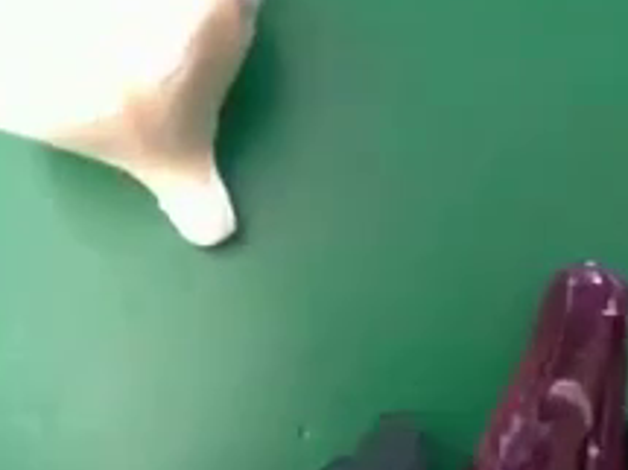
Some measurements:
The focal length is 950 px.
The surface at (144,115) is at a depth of 9 centimetres.
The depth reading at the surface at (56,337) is 11 centimetres.
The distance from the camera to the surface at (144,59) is 9 centimetres.
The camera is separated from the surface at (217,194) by 11 centimetres.
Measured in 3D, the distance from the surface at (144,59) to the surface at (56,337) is 3 centimetres.
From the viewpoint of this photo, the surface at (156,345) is 11 centimetres away.
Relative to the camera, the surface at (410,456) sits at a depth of 9 centimetres.
